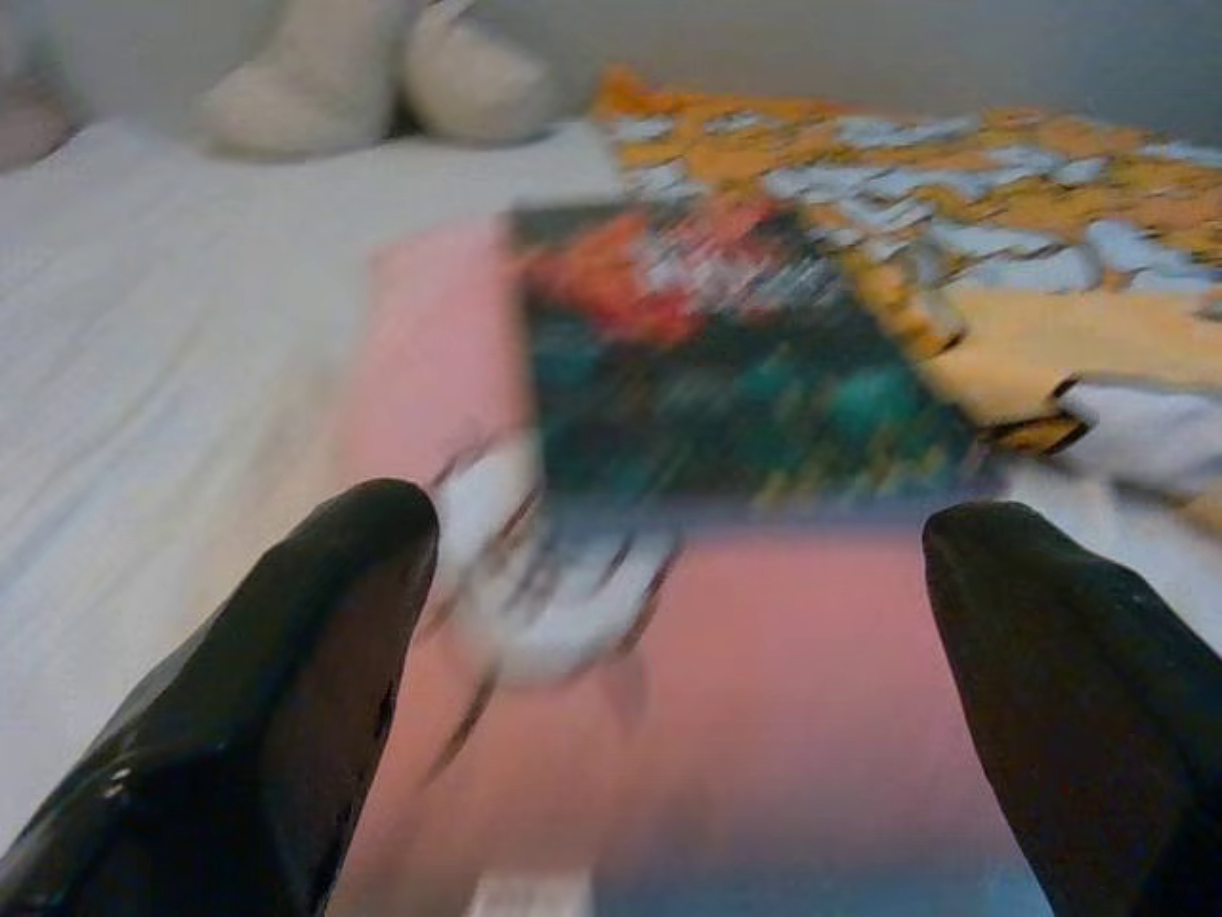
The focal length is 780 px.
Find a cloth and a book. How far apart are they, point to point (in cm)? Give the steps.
Cloth: pixel (1037, 253), depth: about 70.4 cm
Book: pixel (718, 383), depth: about 26.0 cm
Difference across the image: about 39.0 cm
Depth difference = 70.4 - 26.0 = 44.4 cm
Total distance = sqrt(difference across the image^2 + depth difference^2) = sqrt(39.0^2 + 44.4^2) = 59.1 cm
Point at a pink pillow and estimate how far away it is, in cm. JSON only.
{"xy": [783, 726], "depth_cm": 19.7}
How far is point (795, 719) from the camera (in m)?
0.198
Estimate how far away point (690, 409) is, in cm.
24.9
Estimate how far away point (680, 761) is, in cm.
19.2
